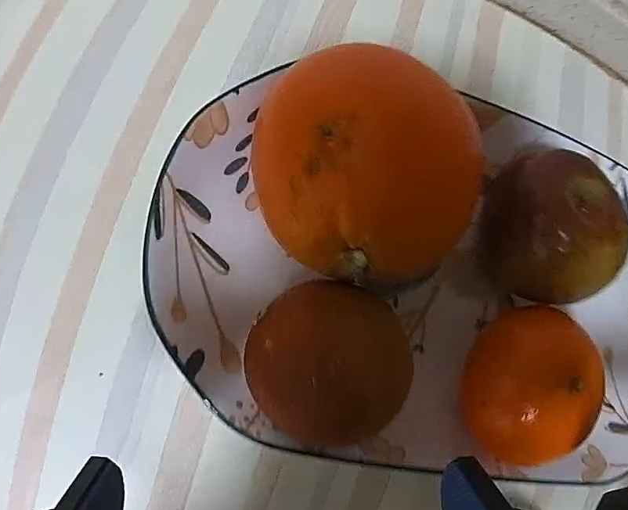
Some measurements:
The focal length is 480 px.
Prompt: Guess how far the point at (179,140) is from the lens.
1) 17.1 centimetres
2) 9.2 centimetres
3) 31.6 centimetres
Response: 1)

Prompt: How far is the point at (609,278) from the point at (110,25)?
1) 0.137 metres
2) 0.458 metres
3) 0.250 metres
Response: 3)

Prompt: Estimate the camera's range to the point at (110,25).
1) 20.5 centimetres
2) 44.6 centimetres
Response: 1)

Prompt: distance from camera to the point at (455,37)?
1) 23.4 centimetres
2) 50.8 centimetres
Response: 1)

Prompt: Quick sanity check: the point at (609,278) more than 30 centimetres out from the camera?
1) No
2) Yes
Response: 1)

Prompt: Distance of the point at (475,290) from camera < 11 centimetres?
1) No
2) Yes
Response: 1)

